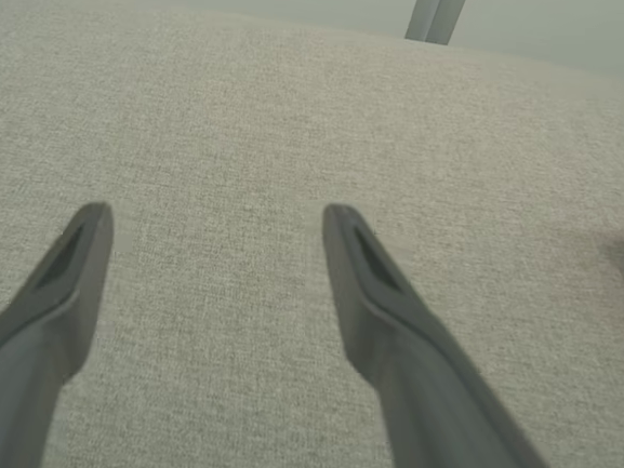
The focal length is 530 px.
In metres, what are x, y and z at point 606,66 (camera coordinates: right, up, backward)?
(0.401, 0.234, -0.799)

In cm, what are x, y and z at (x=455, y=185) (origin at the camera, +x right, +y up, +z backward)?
(7.1, 2.5, -28.4)

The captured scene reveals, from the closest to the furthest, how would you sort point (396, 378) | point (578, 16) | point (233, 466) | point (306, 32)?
point (396, 378), point (233, 466), point (306, 32), point (578, 16)

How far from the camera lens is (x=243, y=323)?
7.78 inches

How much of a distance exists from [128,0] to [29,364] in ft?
1.31

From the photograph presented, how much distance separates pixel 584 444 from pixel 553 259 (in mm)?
85

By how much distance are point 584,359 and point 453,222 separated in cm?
7.5

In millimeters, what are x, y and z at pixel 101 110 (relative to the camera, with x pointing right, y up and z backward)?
(-114, 67, -270)

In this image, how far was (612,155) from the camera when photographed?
341 mm

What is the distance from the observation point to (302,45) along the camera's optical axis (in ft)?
1.27

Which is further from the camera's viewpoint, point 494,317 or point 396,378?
point 494,317

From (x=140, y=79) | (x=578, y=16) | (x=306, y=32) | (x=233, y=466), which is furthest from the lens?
(x=578, y=16)

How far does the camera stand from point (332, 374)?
7.64 inches

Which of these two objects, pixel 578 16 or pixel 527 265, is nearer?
pixel 527 265

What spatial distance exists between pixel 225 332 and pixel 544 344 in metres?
0.12

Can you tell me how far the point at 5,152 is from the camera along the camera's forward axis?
22.9cm

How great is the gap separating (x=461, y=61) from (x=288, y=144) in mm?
201

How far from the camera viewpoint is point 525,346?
0.22 meters

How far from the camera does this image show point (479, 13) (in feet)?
2.38

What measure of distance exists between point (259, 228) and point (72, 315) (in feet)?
0.50

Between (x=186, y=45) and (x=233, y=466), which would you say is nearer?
(x=233, y=466)

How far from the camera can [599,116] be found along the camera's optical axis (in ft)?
1.25

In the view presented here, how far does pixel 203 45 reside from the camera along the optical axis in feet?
1.16
